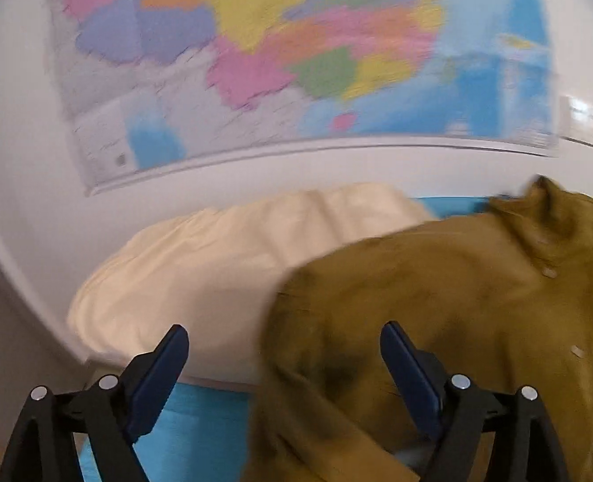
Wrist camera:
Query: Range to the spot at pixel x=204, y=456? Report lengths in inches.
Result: roughly 7.8 in
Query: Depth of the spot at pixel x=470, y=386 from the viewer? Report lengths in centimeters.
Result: roughly 6.2 cm
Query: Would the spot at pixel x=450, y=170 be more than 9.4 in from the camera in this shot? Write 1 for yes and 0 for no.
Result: 1
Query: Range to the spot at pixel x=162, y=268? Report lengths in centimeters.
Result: roughly 32.4 cm
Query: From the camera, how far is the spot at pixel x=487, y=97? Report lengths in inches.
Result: roughly 12.3 in
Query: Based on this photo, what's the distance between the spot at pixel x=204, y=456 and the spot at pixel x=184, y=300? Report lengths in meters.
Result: roughly 0.171 m
